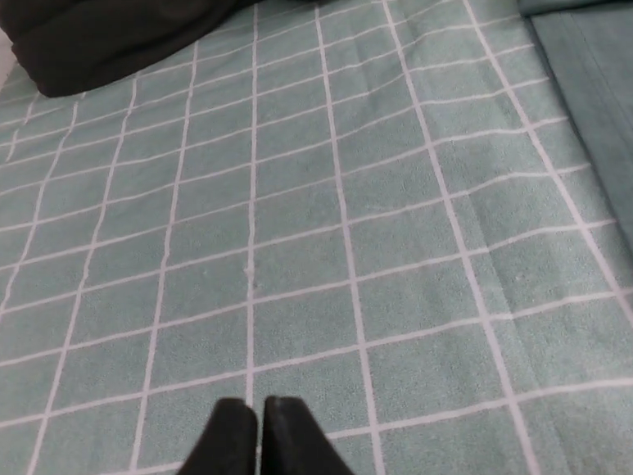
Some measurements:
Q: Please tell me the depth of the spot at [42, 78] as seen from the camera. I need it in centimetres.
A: 58.2 centimetres
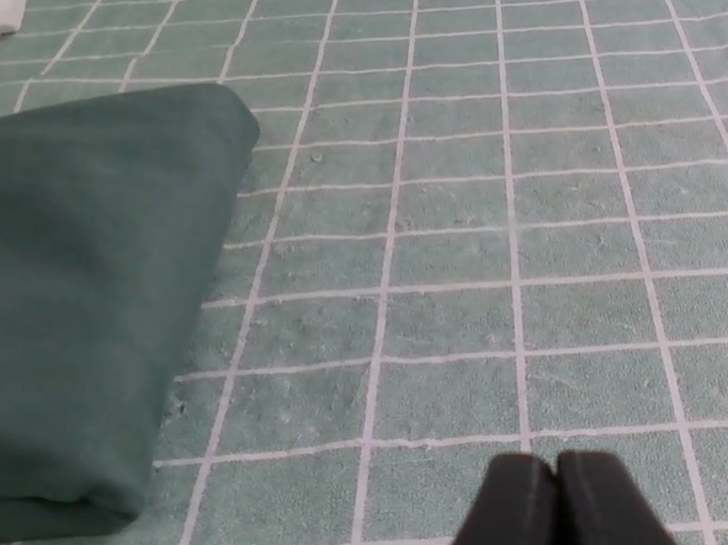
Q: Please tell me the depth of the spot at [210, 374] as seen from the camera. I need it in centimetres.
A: 38.5 centimetres
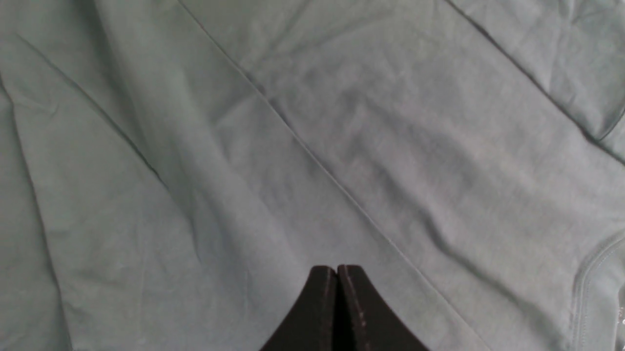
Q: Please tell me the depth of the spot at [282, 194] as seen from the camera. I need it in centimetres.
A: 28.5 centimetres
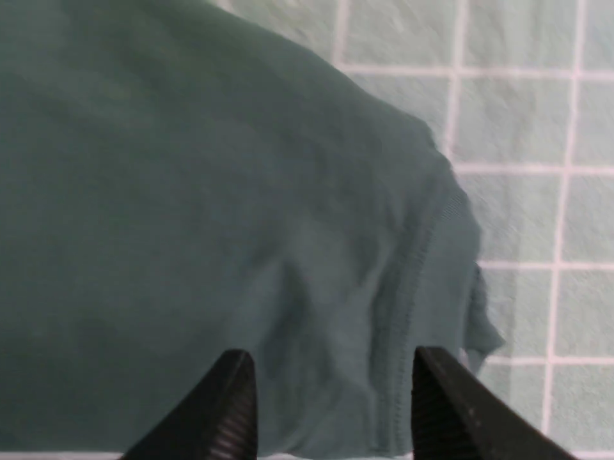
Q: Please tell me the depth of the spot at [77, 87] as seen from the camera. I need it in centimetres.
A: 21.4 centimetres
